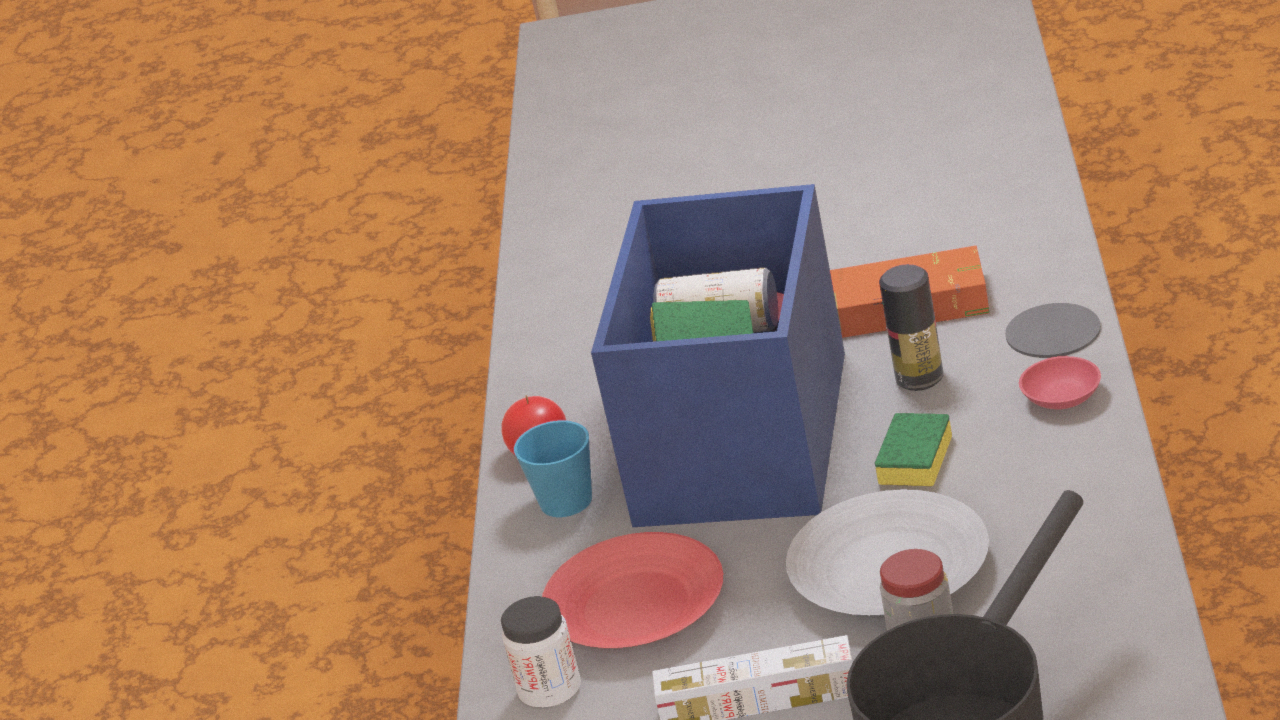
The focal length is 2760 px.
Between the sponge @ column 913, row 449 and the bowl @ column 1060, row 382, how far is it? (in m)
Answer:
0.20 m
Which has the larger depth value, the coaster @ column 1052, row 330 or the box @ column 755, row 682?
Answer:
The coaster
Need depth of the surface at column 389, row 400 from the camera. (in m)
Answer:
4.52 m
